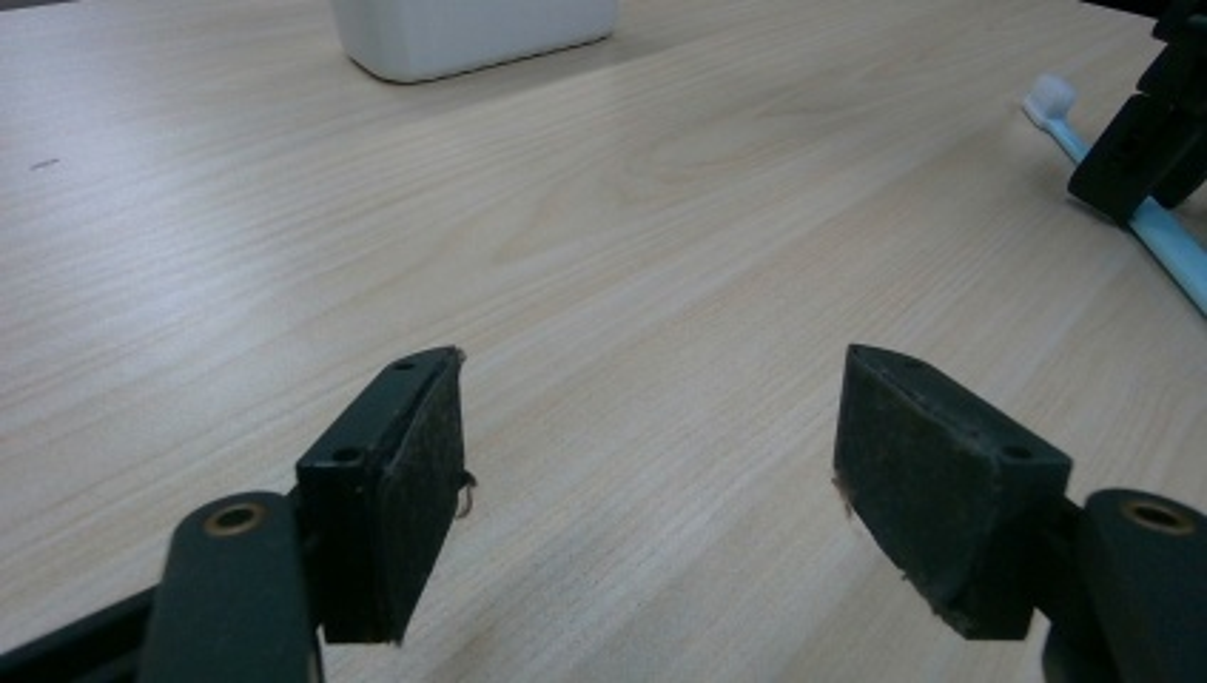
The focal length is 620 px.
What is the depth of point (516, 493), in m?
0.14
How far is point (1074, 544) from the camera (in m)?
0.06
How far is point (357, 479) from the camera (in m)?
0.06
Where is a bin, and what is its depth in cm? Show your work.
Position in the image: (471, 35)
Opposite edges: (343, 41), (593, 41)
Apparent span = 593 − 343 = 250 px
Actual span ≈ 12.5 cm
Distance = focal length × actual span ÷ apparent span = 620 × 12.5 ÷ 250 = 31.0 cm
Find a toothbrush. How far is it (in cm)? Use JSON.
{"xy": [1148, 220], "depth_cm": 22.5}
